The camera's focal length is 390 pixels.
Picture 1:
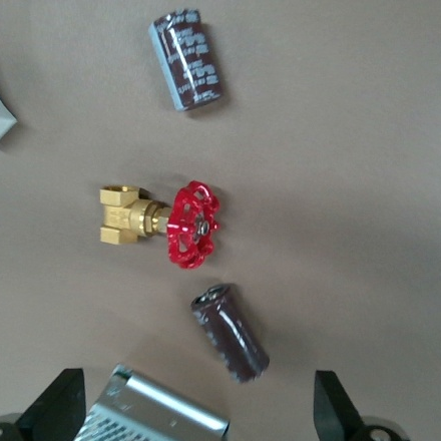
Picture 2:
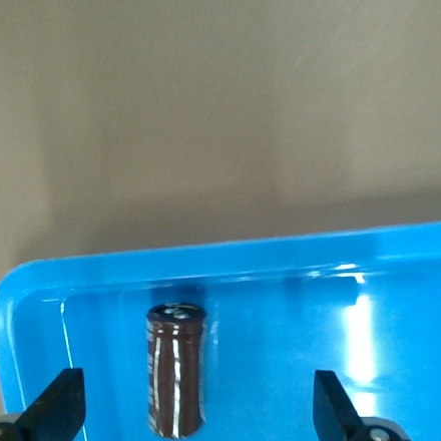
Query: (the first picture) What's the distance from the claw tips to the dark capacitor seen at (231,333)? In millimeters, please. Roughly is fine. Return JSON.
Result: {"value_mm": 89}
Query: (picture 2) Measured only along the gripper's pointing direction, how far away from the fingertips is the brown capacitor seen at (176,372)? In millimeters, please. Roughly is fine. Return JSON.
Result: {"value_mm": 24}
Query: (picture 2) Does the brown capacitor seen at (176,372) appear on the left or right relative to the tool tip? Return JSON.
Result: {"value": "left"}
